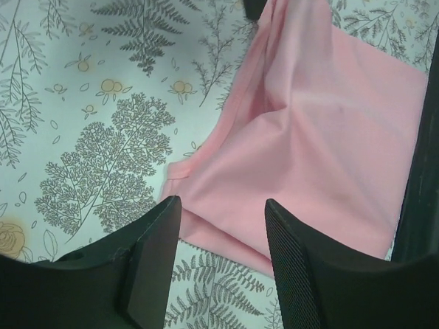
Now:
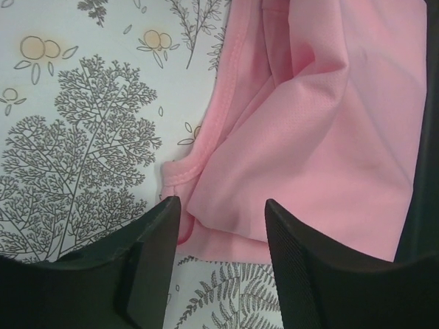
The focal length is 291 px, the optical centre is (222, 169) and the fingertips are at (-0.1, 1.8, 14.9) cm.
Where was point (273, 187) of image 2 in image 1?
[248, 197]
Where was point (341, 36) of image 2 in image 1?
[288, 88]
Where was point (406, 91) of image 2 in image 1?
[389, 141]
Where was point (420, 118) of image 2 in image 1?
[408, 166]
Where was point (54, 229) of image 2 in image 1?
[92, 190]
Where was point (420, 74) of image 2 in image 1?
[408, 131]
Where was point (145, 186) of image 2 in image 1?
[155, 178]
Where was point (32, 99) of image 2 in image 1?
[100, 113]
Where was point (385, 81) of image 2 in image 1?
[364, 131]
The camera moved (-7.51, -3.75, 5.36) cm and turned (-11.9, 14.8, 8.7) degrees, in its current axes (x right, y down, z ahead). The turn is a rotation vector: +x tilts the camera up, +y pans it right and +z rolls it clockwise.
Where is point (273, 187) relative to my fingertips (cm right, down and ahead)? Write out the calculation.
In image 1: (248, 197)
Lens distortion: small
Corrected for the turn = (248, 197) rotated by (11.9, -14.8, -8.7) degrees = (172, 138)
Parallax in x = 172 - 273 = -101 px
Pixels from centre = 172 - 222 = -50 px
Depth = (focal length × move right - pixels from centre × move ahead) / parallax = (291 × (-7.51) - (-50) × 5.36) / (-101) = (-2185.41 - (-268)) / (-101) = -1917.41 / (-101) = 19.0 cm
Right of the camera = (x - centre x) × depth / focal length = (273 - 222) × 19.0 / 291 = 3.3 cm
Down from the camera = (y - centre y) × depth / focal length = (187 - 169) × 19.0 / 291 = 1.2 cm
Offset = (right, down, depth) - fingertips = (3.3, 1.2, 19.0) - (-0.1, 1.8, 14.9) = (3.4, -0.6, 4.1) cm
Between the fingers? no
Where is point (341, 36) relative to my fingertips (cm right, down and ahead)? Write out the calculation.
In image 1: (288, 88)
Lens distortion: small
Corrected for the turn = (288, 88) rotated by (11.9, -14.8, -8.7) degrees = (195, 16)
Parallax in x = 195 - 341 = -146 px
Pixels from centre = 195 - 222 = -27 px
Depth = (focal length × move right - pixels from centre × move ahead) / parallax = (291 × (-7.51) - (-27) × 5.36) / (-146) = (-2185.41 - (-144.72)) / (-146) = -2040.69 / (-146) = 14.0 cm
Right of the camera = (x - centre x) × depth / focal length = (341 - 222) × 14.0 / 291 = 5.7 cm
Down from the camera = (y - centre y) × depth / focal length = (36 - 169) × 14.0 / 291 = -6.4 cm
Offset = (right, down, depth) - fingertips = (5.7, -6.4, 14.0) - (-0.1, 1.8, 14.9) = (5.8, -8.2, -0.9) cm
Between the fingers? no
